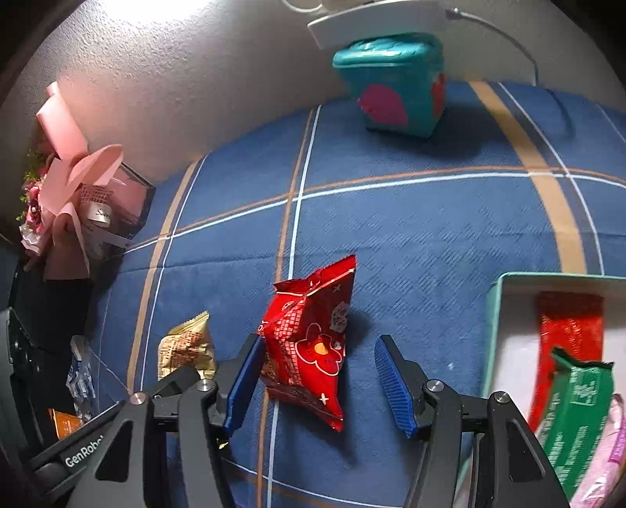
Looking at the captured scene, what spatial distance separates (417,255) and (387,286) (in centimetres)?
2.7

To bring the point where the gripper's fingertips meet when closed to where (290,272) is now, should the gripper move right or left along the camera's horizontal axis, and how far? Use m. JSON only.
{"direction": "left", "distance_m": 0.021}

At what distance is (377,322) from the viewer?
5.44 inches

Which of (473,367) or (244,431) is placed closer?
(473,367)

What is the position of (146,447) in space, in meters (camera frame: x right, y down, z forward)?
(-0.050, 0.051, 0.043)

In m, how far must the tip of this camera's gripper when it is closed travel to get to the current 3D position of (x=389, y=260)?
0.067

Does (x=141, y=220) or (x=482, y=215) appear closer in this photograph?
(x=482, y=215)

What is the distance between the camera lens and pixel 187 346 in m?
0.140

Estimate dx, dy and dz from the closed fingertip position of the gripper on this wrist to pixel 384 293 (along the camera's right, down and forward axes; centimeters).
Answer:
(4.0, -2.5, 1.3)

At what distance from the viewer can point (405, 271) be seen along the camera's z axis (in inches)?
5.53

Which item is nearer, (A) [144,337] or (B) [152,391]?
(B) [152,391]

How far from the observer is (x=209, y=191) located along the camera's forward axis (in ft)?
0.906

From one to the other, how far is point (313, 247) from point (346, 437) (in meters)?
0.132

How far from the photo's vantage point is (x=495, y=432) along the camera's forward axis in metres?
0.048

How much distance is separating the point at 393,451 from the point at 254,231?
0.655 ft

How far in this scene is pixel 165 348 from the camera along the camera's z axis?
0.137m

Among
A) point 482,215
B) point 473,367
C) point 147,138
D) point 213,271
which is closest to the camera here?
point 473,367

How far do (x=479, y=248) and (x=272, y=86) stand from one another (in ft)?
0.947

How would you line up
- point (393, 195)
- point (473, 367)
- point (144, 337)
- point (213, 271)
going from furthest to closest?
point (144, 337) → point (213, 271) → point (393, 195) → point (473, 367)

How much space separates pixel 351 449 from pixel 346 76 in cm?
26.7

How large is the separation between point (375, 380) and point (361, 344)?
0.024 meters

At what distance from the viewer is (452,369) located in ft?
0.361

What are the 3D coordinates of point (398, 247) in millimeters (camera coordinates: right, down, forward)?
(52, -17, 147)

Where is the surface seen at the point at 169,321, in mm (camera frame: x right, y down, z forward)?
(-160, 51, 223)

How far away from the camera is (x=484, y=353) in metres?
0.103

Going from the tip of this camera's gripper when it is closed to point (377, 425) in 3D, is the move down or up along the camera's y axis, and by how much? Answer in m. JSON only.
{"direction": "down", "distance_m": 0.051}

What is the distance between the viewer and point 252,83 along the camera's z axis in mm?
222
